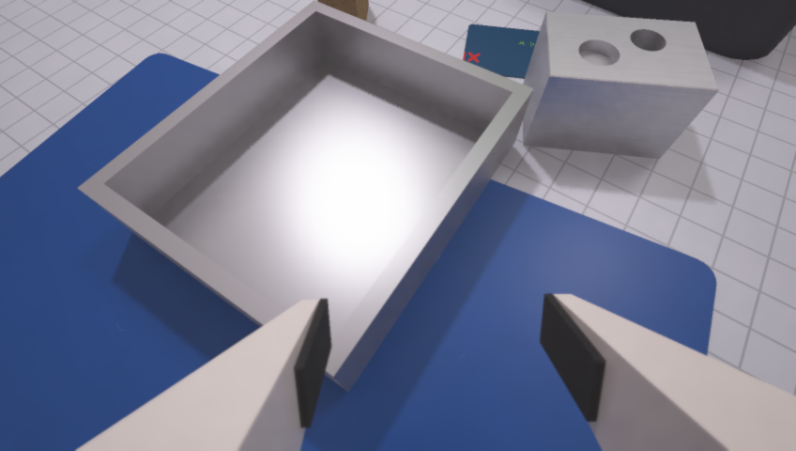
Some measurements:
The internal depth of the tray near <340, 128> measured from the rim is 3.4 cm.
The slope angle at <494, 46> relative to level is 0 deg.
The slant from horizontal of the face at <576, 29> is 0 deg.
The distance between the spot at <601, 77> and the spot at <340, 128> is 14.5 cm.
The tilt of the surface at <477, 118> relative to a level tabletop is 90 deg.
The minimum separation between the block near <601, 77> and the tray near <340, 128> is 0.6 cm.
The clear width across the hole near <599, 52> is 2.1 cm.
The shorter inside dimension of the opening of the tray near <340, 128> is 13.3 cm.
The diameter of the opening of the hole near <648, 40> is 1.8 cm.
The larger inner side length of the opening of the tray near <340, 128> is 15.4 cm.
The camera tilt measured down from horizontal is 61 deg.
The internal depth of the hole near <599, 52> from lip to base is 0.7 cm.
